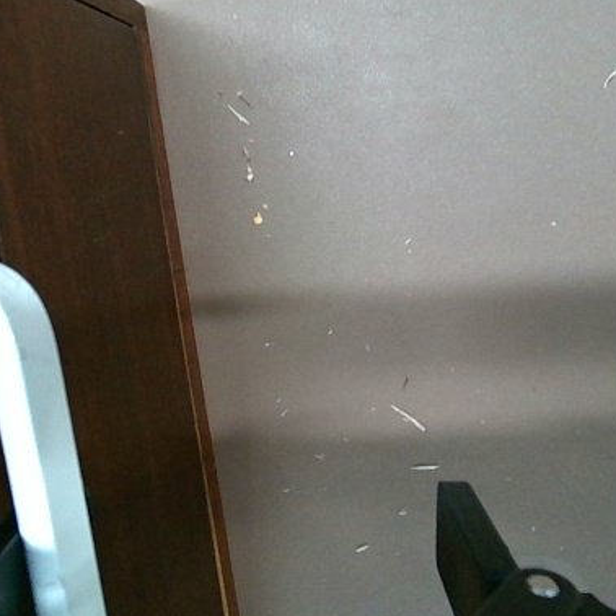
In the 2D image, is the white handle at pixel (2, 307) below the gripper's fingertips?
no
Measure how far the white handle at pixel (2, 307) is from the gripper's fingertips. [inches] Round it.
3in
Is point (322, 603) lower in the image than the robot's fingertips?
yes
